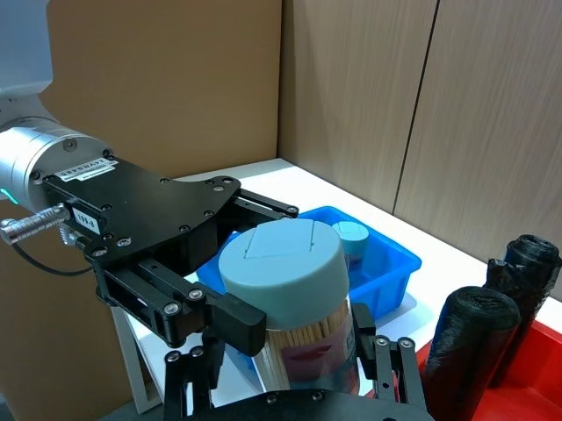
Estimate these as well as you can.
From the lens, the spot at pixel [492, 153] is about 20 inches away.
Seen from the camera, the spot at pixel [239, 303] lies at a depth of 5 inches.
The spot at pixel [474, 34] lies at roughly 19 inches from the camera.
